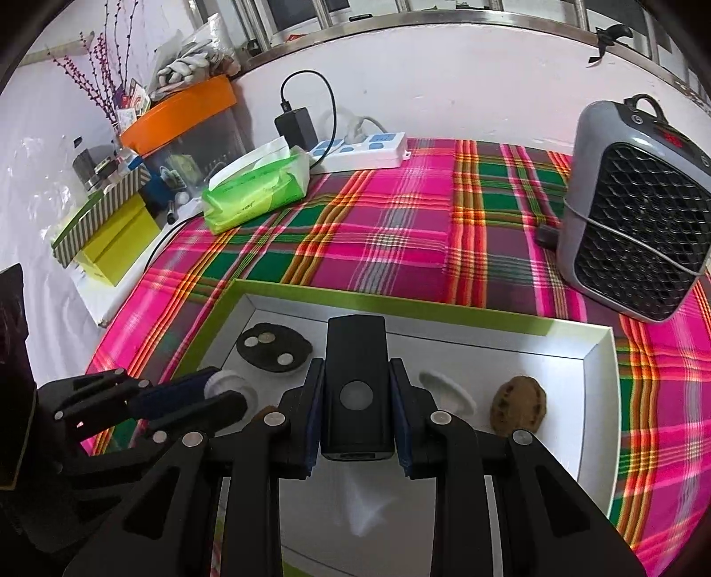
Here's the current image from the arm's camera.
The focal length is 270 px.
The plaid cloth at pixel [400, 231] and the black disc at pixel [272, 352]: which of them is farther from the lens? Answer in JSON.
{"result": "plaid cloth"}

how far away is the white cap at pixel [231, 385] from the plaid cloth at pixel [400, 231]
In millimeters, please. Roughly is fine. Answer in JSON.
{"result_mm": 175}

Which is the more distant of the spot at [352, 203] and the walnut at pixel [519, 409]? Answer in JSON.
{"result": "spot at [352, 203]"}

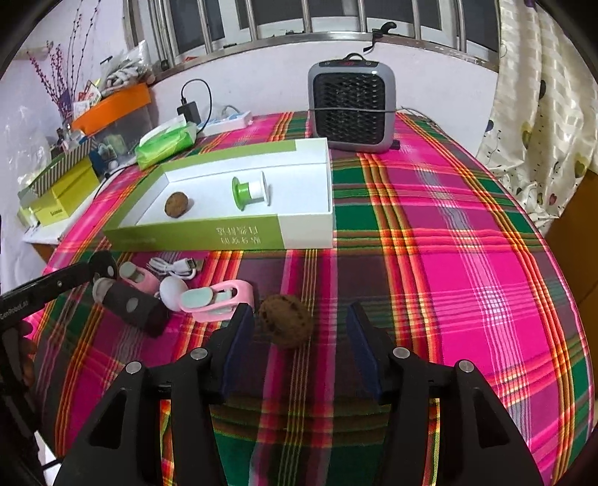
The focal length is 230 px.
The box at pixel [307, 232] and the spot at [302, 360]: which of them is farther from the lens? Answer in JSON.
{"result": "box at pixel [307, 232]"}

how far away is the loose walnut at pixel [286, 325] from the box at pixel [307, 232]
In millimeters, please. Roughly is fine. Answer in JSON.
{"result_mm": 73}

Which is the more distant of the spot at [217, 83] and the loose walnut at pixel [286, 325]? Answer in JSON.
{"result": "spot at [217, 83]"}

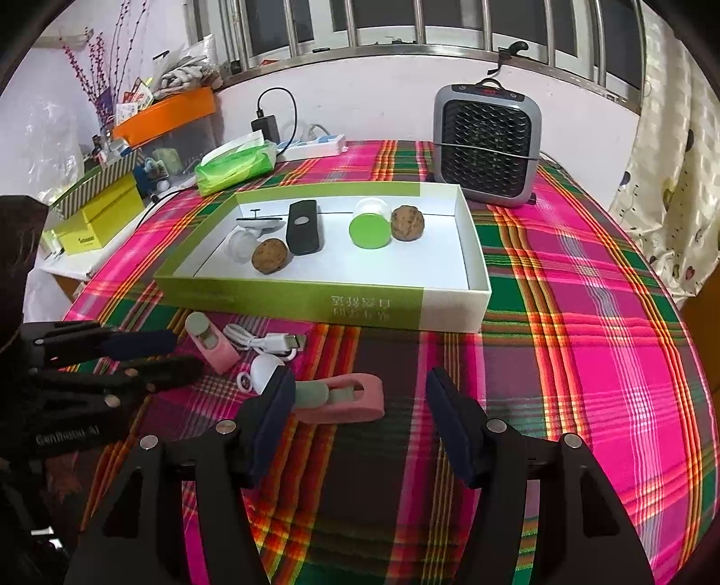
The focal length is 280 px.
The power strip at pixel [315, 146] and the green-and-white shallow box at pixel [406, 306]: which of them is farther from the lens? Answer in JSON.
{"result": "power strip"}

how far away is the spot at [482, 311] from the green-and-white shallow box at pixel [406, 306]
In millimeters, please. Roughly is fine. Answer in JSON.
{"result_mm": 43}

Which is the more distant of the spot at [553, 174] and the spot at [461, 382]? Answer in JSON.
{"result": "spot at [553, 174]"}

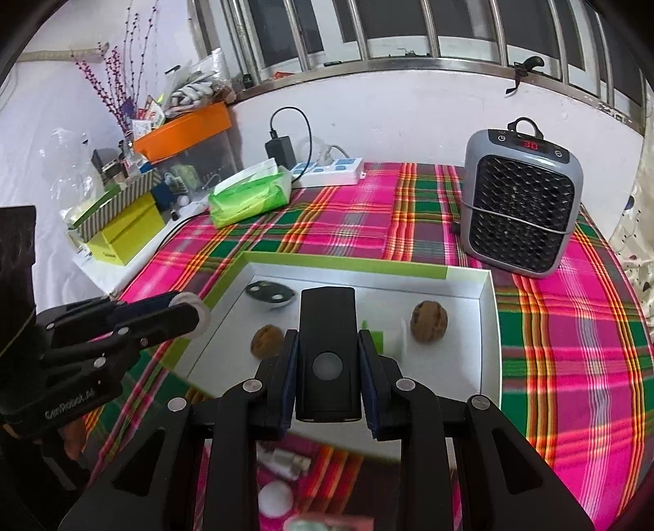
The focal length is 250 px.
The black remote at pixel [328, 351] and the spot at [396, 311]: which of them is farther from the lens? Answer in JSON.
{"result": "spot at [396, 311]"}

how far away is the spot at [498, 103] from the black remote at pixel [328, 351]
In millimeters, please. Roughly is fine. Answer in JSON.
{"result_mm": 510}

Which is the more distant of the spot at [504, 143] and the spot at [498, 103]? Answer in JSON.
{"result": "spot at [498, 103]"}

